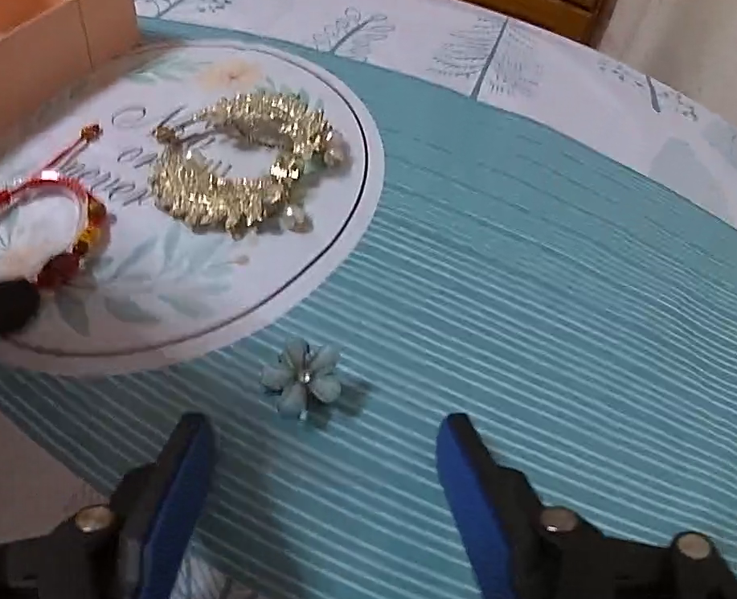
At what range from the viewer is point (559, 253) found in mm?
179

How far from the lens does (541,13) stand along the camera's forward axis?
72.4 cm

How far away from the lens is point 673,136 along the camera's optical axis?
0.252 m

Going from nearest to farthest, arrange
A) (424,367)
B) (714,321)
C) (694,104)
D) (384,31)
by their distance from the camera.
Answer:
1. (424,367)
2. (714,321)
3. (384,31)
4. (694,104)

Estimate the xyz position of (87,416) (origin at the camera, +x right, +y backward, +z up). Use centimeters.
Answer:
(-8.0, -12.1, -3.4)

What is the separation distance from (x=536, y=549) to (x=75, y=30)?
0.281 m

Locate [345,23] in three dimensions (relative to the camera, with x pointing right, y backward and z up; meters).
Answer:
(-0.011, -0.268, 0.169)

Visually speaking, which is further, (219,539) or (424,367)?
(424,367)

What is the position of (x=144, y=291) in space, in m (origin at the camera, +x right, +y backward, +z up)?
(-0.072, -0.147, 0.002)

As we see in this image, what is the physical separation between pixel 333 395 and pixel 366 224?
0.068m

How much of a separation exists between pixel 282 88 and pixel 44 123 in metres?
0.120

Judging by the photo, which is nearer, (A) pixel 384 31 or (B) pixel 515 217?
(B) pixel 515 217

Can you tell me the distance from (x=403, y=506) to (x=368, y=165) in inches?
5.11

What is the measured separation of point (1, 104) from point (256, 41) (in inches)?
5.66

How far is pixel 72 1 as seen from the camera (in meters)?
0.181

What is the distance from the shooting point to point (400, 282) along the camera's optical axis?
16.2 cm

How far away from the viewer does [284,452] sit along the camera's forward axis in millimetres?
126

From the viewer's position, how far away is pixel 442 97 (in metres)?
0.230

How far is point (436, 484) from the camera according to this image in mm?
126

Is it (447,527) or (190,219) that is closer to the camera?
(447,527)

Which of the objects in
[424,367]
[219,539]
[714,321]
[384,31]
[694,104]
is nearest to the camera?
[219,539]

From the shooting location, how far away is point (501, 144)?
21.3cm

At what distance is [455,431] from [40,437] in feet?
0.374
